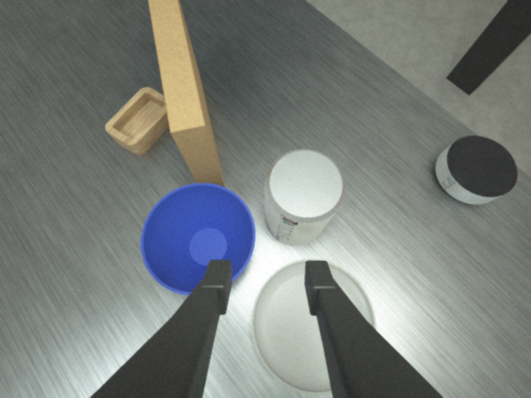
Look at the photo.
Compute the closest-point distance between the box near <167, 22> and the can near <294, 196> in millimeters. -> 56 mm
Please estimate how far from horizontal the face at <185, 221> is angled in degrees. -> 55 degrees
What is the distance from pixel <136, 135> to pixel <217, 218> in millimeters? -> 155 mm
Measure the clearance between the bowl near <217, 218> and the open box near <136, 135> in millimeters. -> 107 mm
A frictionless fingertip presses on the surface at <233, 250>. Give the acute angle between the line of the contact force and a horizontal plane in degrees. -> 37 degrees
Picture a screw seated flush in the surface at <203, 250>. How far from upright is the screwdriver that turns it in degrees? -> 0 degrees
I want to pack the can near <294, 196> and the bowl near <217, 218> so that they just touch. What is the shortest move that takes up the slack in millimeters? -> 16 mm
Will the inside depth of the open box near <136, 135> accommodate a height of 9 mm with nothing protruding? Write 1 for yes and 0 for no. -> 1
